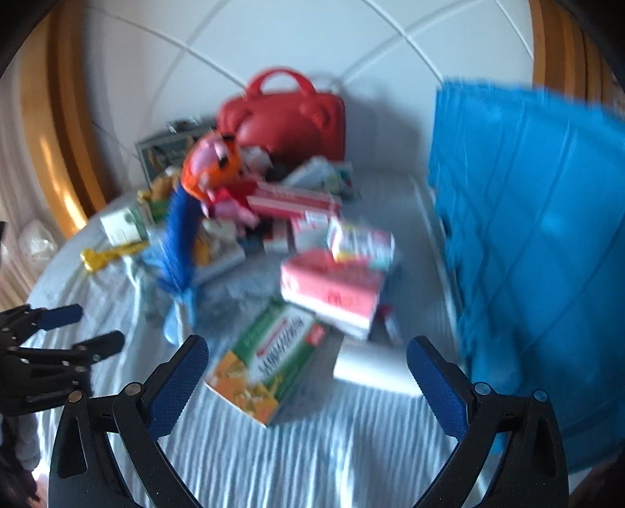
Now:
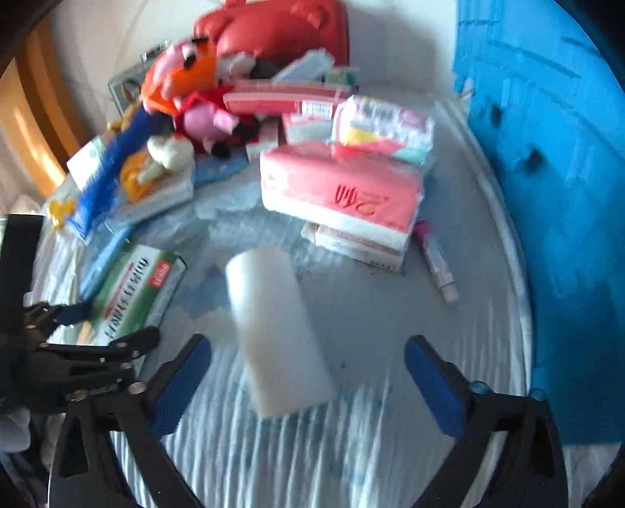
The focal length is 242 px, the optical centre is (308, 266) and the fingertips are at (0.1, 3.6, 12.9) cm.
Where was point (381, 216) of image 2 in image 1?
[354, 308]
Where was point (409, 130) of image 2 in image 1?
[377, 248]
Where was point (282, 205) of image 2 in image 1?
[294, 298]
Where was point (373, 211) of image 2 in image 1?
[350, 305]
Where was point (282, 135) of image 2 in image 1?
[289, 232]
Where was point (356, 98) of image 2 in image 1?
[343, 227]
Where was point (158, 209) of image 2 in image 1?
[196, 282]
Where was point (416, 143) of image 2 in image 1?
[382, 258]
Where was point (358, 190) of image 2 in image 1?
[341, 293]
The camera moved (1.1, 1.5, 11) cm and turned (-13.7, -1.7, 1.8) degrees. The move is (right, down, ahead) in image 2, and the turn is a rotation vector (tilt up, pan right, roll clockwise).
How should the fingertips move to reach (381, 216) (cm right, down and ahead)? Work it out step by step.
Same point in image 1: (354, 308)
Lens distortion: too large to triangulate
Depth by eye ≈ 14.8 cm
Right of the camera ≈ 4.7 cm
Down from the camera ≈ -3.2 cm
From the fingertips = (right, down, depth) - fingertips = (4.7, -3.2, 14.8) - (0.1, 3.6, 12.9) = (4.6, -6.8, 1.9) cm
Between the fingers? no
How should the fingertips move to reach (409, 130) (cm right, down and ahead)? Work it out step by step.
Same point in image 1: (377, 248)
Lens distortion: too large to triangulate
Depth by eye ≈ 15.3 cm
Right of the camera ≈ 7.8 cm
Down from the camera ≈ -10.5 cm
From the fingertips = (right, down, depth) - fingertips = (7.8, -10.5, 15.3) - (0.1, 3.6, 12.9) = (7.7, -14.1, 2.4) cm
Between the fingers? no
